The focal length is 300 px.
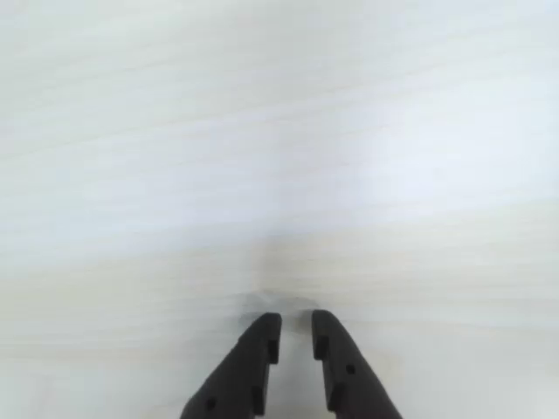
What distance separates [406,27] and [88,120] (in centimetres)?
13.3

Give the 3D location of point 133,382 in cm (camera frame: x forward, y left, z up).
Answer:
(12.9, 5.2, -6.5)

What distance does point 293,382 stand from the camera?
11.8cm

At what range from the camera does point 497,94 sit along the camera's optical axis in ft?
0.347

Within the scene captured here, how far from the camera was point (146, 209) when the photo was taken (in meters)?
0.128

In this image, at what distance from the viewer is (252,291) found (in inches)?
4.74

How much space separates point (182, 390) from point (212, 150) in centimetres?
9.9

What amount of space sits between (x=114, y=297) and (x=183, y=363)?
0.041 m

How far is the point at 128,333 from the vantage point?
0.425ft

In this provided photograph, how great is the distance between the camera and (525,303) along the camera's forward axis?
10.4 centimetres

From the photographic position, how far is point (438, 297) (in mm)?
109

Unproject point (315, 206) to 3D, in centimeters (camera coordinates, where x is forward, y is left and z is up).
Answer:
(11.6, -2.3, 0.9)

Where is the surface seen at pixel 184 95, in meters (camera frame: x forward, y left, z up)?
(0.126, 0.029, 0.055)

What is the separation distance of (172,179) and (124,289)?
5.1cm

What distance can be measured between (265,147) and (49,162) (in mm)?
98

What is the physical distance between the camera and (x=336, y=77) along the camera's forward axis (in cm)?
11.5

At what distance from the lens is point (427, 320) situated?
11.0 cm

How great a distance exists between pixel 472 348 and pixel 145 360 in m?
0.125
